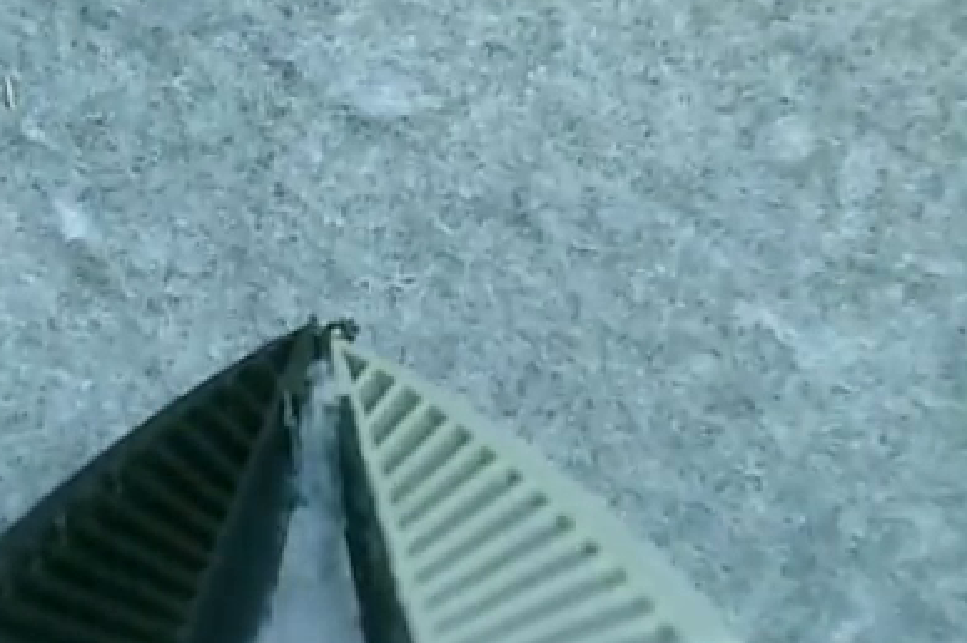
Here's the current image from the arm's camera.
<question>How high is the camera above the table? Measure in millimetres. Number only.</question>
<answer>150</answer>
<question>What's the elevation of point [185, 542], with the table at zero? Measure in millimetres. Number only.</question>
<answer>58</answer>
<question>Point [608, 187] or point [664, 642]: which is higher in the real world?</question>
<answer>point [664, 642]</answer>
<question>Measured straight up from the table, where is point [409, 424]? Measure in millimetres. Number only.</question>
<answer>39</answer>
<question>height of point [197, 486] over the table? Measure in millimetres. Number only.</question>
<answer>50</answer>
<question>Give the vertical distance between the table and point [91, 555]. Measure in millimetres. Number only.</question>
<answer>61</answer>
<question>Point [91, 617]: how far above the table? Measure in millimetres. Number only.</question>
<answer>68</answer>
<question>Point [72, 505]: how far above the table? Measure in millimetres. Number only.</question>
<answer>54</answer>
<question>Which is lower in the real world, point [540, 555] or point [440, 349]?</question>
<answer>point [440, 349]</answer>
